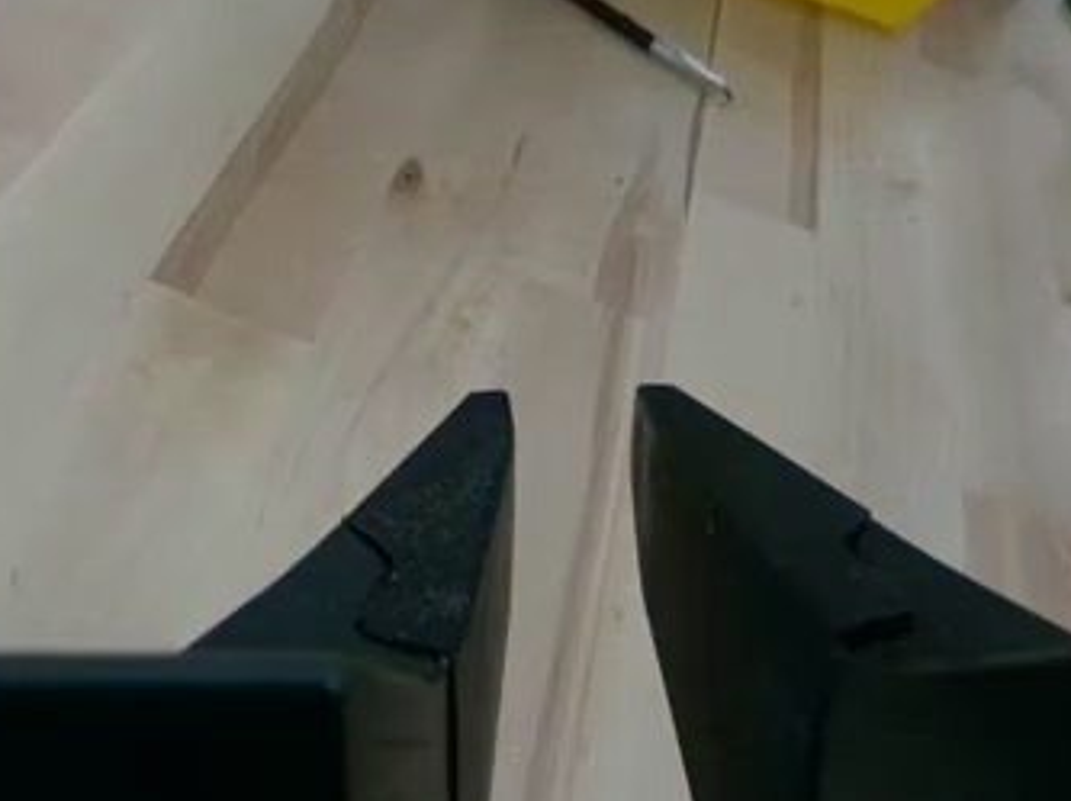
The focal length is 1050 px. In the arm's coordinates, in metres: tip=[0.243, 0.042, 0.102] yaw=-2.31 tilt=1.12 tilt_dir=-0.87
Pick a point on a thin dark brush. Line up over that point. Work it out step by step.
Thin dark brush: pixel (615, 24)
Going straight down, the gripper lands at: (380, 773)
Offset right in the image ~ 0.069 m
Offset up in the image ~ 0.259 m
Image right, in the arm's axes = (cos(yaw), sin(yaw)) = (cos(-2.31), sin(-2.31)) = (-0.674, -0.739)
Image up, in the arm's axes = (-sin(yaw), cos(yaw)) = (0.739, -0.674)
Move = offset right * image right + offset up * image up = 0.069 * (-0.674, -0.739) + 0.259 * (0.739, -0.674) = (0.145, -0.226) m
Goal = tip + move = (0.243, 0.042) + (0.145, -0.226) = (0.388, -0.184) m
Distance to move = sqrt(0.145**2 + (-0.226)**2) = 0.269 m
Lined up already (within 0.02 m)? 0.269 >= 0.02, so no
